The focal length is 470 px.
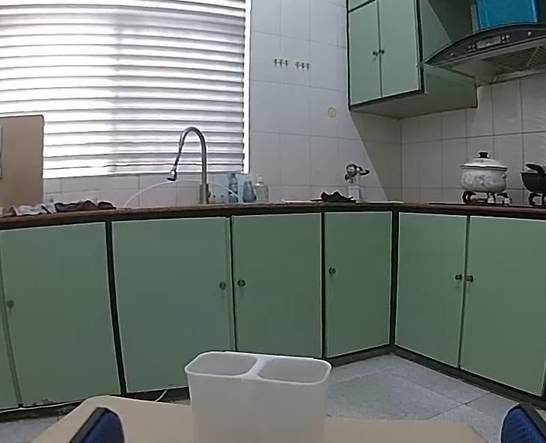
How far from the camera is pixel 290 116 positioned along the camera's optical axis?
103.48 inches

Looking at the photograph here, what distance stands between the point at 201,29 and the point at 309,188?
1.101m

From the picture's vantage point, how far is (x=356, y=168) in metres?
2.728

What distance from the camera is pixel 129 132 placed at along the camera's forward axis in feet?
7.328

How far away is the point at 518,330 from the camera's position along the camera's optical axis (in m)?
1.607

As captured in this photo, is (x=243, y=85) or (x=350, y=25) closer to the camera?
(x=243, y=85)

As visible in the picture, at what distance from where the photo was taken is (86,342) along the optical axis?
1.639m

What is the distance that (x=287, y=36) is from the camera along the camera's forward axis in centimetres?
260.5

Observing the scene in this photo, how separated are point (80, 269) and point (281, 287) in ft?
2.785

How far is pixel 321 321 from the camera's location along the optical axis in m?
2.098

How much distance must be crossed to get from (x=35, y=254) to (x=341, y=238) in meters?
1.334

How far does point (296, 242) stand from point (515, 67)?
141.4 centimetres

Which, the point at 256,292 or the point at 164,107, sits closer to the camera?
the point at 256,292

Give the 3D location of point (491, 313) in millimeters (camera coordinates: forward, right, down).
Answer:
(1739, 894, 364)

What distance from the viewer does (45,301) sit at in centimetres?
156.8

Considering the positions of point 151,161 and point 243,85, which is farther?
point 243,85

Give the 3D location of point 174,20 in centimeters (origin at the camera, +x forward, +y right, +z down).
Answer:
(231.1, -54.2, -108.7)
